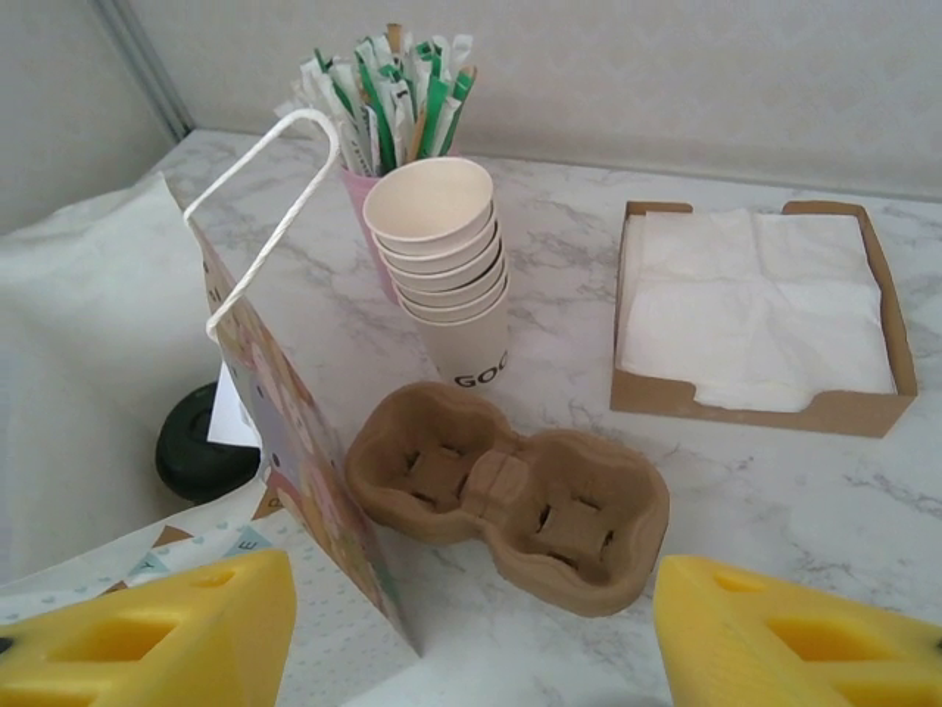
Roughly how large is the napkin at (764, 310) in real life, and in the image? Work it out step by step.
Actual span ≈ 19.7 cm
Edge pixels: (623, 302), (878, 317)
Span in pixels = sqrt((878 - 623)^2 + (317 - 302)^2) = 255 px
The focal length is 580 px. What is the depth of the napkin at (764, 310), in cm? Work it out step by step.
Depth = focal length * actual span / span in pixels = 580 * 19.7 / 255 = 44.8 cm
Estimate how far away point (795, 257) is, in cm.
50.1
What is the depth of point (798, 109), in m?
0.586
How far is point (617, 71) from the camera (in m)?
0.621
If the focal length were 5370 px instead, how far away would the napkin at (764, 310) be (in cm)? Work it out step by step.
Depth = focal length * actual span / span in pixels = 5370 * 19.7 / 255 = 414.9 cm
